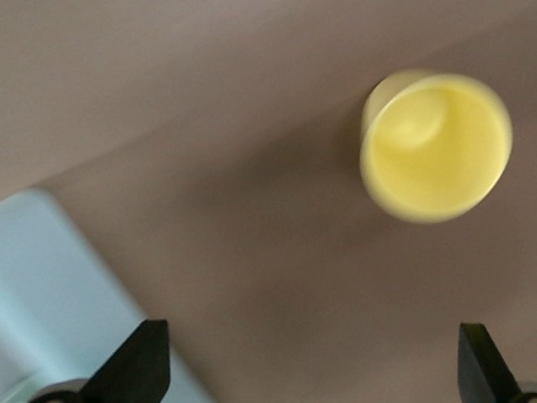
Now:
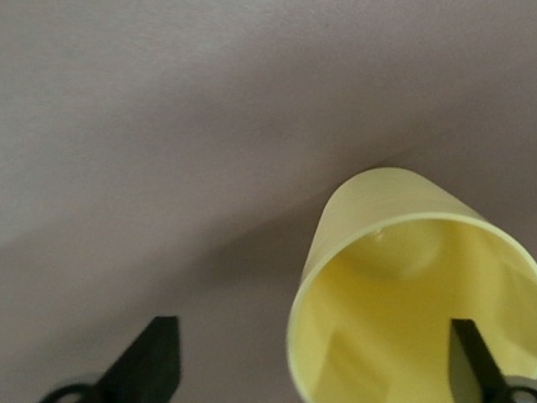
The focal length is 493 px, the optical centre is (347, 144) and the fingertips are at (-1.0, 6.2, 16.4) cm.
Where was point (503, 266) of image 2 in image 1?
[487, 128]
